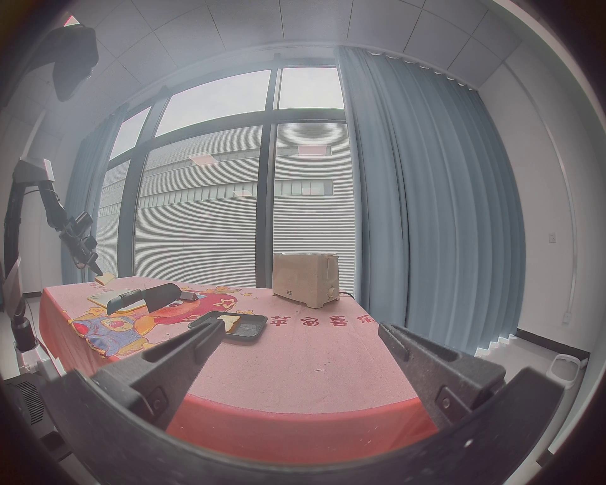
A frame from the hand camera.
Input: Camera-to-point at <312, 129> range?
Output: About 42.7 in
Input: I want to know how far the point at <312, 129> is from the point at <174, 213>.
Output: About 52.9 in
Input: i need the depth for the point at <172, 227>
Output: About 47.3 in
Input: Estimate how far from the lens the point at <286, 124> is.
Output: About 43.2 in
Input: The point at <252, 152> is how far from the camera?
Output: About 46.2 in
